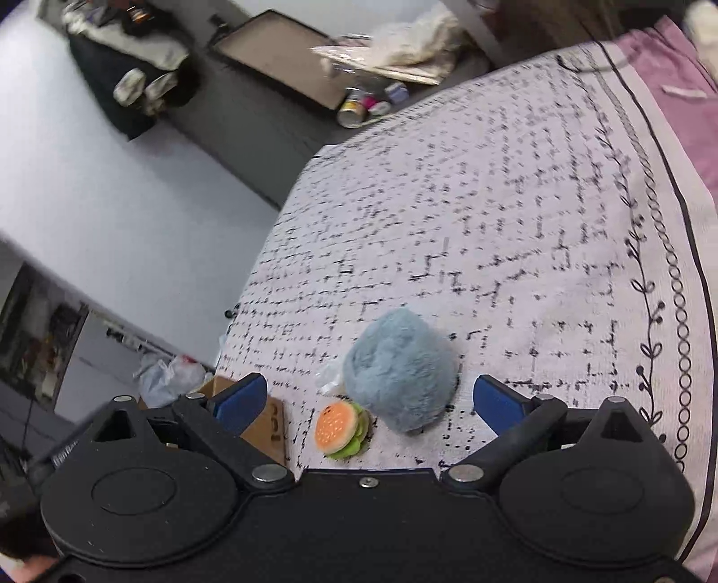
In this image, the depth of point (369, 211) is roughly 46.4cm.
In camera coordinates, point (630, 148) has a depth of 22.1cm.
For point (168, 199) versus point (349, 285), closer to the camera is point (349, 285).
